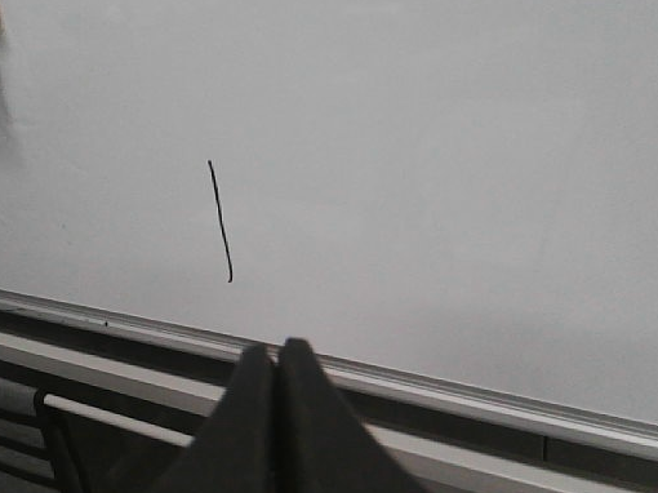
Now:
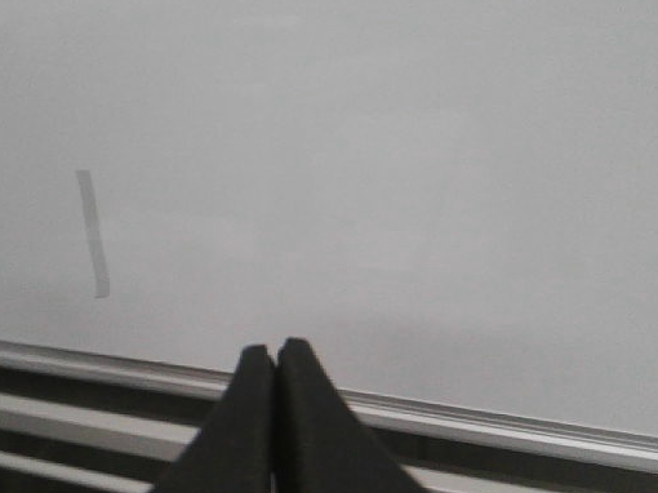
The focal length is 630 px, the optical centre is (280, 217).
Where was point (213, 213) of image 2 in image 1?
[325, 203]
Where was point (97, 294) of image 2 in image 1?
[214, 278]
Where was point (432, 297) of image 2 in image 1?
[555, 294]
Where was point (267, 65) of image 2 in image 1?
[381, 55]
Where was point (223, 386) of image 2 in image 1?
[334, 371]
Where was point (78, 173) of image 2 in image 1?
[197, 163]
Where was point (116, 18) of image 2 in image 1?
[233, 14]
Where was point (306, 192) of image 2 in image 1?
[419, 183]
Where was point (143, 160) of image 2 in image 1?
[258, 151]
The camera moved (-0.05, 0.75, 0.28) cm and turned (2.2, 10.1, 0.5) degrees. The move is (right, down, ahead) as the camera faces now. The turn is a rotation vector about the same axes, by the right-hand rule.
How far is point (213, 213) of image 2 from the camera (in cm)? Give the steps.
Same point in image 1: (325, 203)
Lens distortion: small
With the camera's turn undone = (325, 203) rotated by (-2.2, -10.1, -0.5) degrees = (214, 227)
Shift in y = 227 - 213 = 14 px
Pixels from centre = 227 - 217 = 10 px
Depth = (focal length · move down - pixels from centre · move ahead) / shift = (630 · 0.75 - 10 · 0.28) / 14 = (472.5 - 2.8) / 14 = 469.7 / 14 = 33.5 cm
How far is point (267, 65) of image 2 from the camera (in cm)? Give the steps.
Same point in image 1: (381, 55)
Lens distortion: small
With the camera's turn undone = (381, 55) rotated by (-2.2, -10.1, -0.5) degrees = (267, 82)
Shift in y = 82 - 65 = 17 px
Pixels from centre = 82 - 217 = -135 px
Depth = (focal length · move down - pixels from centre · move ahead) / shift = (630 · 0.75 - (-135) · 0.28) / 17 = (472.5 - (-37.8)) / 17 = 510.3 / 17 = 30.0 cm
